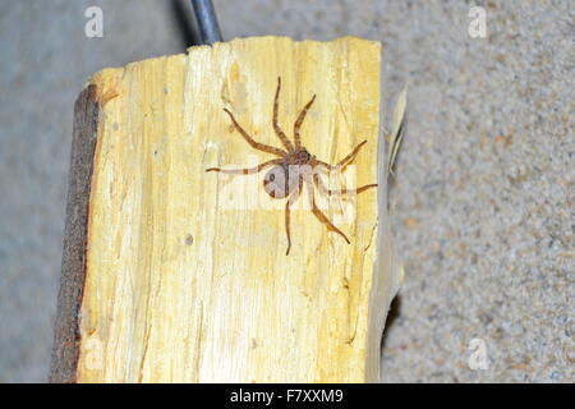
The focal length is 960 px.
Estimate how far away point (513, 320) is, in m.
0.432
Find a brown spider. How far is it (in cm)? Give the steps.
Pixel: (294, 169)
Edge pixels: (226, 109), (349, 243)
Size in pixels = √((349 − 226)² + (243 − 109)²) = 182 px
Physical size ≈ 6.7 cm
Distance = focal length × physical size / size in pixels = 960 × 6.7 / 182 = 35.3 cm
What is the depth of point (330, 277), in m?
0.341
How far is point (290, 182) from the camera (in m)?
0.357
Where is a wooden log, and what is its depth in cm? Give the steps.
Pixel: (225, 229)
Edge pixels: (143, 380), (317, 42)
Size in pixels = √((317 − 143)² + (380 − 42)²) = 380 px
Physical size ≈ 13.7 cm
Distance = focal length × physical size / size in pixels = 960 × 13.7 / 380 = 34.6 cm
